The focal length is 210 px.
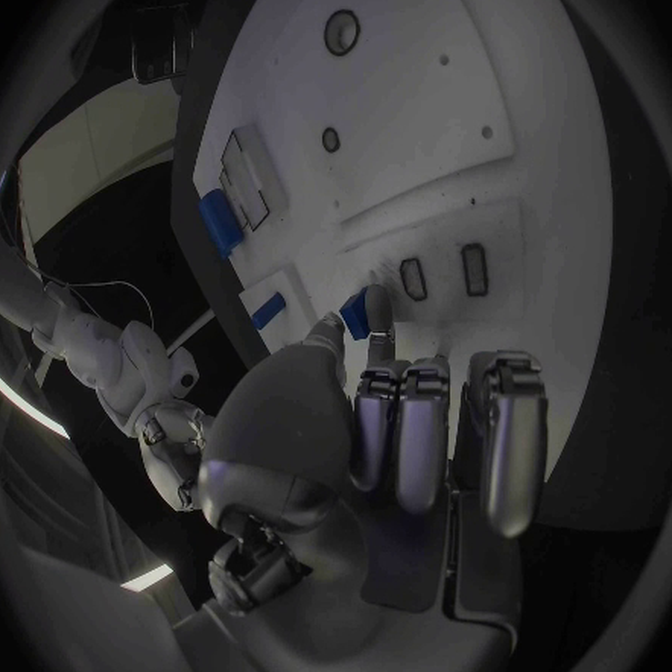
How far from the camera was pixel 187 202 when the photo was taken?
1.017 ft

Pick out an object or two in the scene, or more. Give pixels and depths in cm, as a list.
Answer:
- small blue peg (355, 316): 13.2 cm

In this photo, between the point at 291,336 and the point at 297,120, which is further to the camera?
the point at 291,336

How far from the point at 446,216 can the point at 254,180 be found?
0.140 meters

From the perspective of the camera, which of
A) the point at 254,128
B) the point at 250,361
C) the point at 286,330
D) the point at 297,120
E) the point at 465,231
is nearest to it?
the point at 465,231

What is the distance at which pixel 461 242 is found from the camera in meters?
0.090

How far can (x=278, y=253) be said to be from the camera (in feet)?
0.667

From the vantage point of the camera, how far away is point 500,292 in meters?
0.087

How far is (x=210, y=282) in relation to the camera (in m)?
0.432

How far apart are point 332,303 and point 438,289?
0.104 m

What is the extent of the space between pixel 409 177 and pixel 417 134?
18 millimetres

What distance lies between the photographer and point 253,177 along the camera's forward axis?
141 millimetres

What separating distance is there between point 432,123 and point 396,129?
0.018m

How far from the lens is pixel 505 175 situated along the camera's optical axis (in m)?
0.065

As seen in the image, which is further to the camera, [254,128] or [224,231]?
[224,231]

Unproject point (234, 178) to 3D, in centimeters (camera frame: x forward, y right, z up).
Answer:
(15.4, -9.1, 11.3)

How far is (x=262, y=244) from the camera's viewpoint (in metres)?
0.213

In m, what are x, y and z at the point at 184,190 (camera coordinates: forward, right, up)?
(0.293, -0.283, 0.217)
